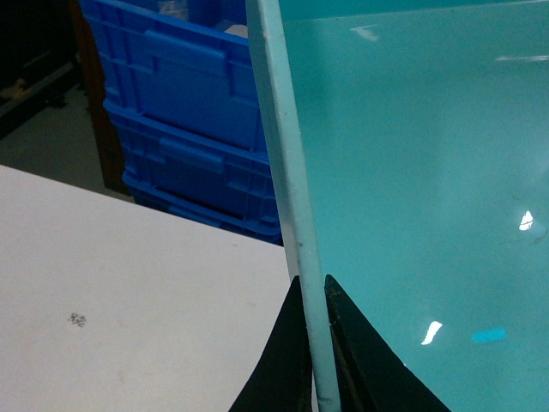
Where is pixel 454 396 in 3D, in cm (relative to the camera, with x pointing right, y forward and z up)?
(8.0, 15.9, -8.5)

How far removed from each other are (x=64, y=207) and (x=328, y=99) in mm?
441

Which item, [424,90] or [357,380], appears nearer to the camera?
[357,380]

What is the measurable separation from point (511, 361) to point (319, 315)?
0.15 meters

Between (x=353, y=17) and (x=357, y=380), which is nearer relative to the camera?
(x=357, y=380)

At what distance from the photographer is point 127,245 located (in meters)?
0.44

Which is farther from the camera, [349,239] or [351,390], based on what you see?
[349,239]

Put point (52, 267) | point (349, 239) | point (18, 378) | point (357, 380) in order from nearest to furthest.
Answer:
point (357, 380) → point (349, 239) → point (18, 378) → point (52, 267)

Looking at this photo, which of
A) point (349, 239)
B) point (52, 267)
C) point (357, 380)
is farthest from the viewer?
point (52, 267)

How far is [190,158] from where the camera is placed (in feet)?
1.79

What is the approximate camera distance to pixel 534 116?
188 mm

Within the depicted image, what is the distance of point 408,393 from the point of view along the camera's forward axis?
0.202 feet

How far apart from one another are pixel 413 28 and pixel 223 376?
0.34 m

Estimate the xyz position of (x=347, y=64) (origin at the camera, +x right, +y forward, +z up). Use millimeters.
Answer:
(33, 172, 74)

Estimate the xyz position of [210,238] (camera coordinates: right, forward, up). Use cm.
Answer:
(-9.5, 46.2, -3.4)

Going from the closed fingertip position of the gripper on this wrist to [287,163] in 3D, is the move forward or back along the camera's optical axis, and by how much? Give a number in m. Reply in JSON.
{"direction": "back", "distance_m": 0.033}

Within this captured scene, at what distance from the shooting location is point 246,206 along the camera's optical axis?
601 mm

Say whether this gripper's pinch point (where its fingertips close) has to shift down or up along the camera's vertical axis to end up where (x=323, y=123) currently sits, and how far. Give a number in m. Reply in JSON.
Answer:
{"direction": "up", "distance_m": 0.066}

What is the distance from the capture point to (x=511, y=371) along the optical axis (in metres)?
0.17

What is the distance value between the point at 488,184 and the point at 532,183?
27mm

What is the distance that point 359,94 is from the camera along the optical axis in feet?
0.56

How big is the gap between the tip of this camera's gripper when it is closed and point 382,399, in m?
0.04

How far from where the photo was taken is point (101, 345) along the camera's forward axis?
36.5cm

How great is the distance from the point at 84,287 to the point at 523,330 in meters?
0.42

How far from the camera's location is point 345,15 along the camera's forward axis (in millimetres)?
171

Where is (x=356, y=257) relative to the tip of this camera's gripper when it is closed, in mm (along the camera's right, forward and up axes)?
(26, 63, 2)

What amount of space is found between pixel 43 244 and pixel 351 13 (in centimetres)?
44.2
